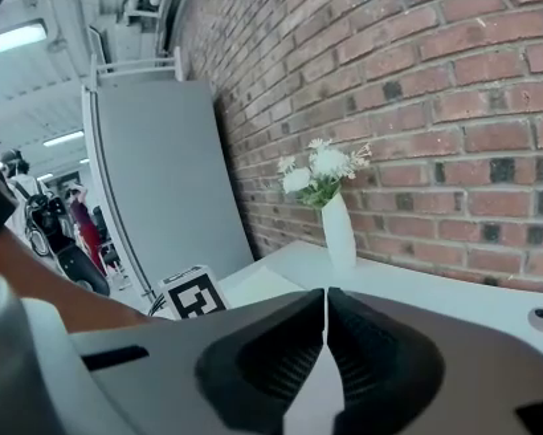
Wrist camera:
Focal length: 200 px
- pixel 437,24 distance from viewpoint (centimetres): 16.2
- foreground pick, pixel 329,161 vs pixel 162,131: pixel 329,161
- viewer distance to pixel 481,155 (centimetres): 19.9
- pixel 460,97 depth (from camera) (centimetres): 19.2
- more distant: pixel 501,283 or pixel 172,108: pixel 172,108
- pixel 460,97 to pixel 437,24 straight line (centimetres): 13.9
